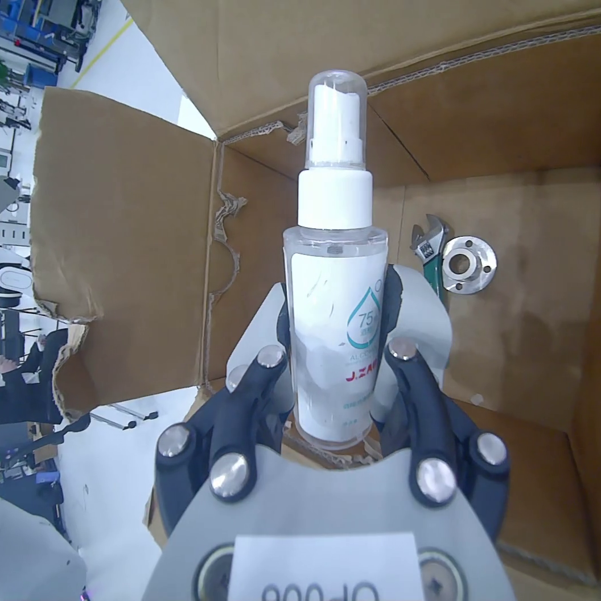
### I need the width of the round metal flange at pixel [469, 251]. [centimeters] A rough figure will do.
About 5 centimeters.

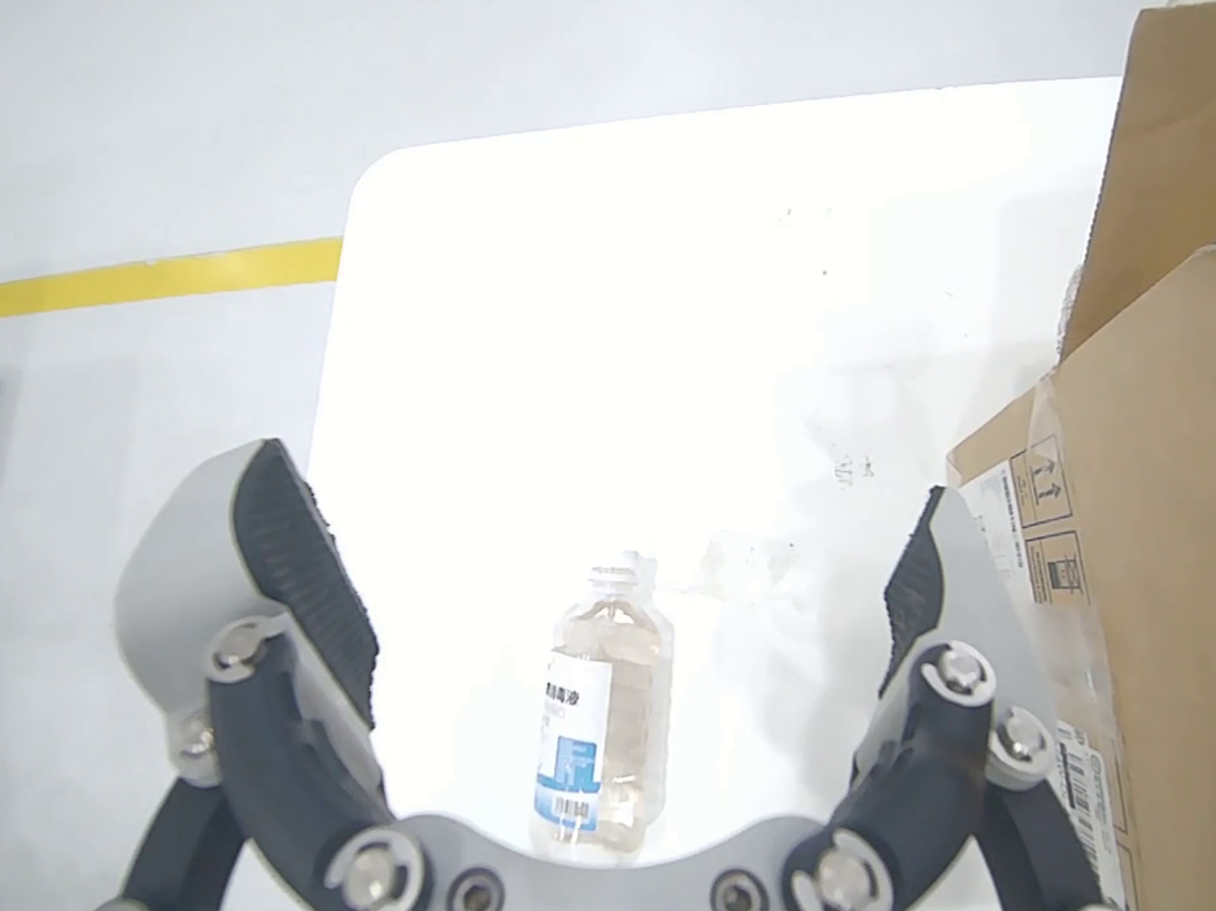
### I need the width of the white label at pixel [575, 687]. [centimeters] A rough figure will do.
About 4 centimeters.

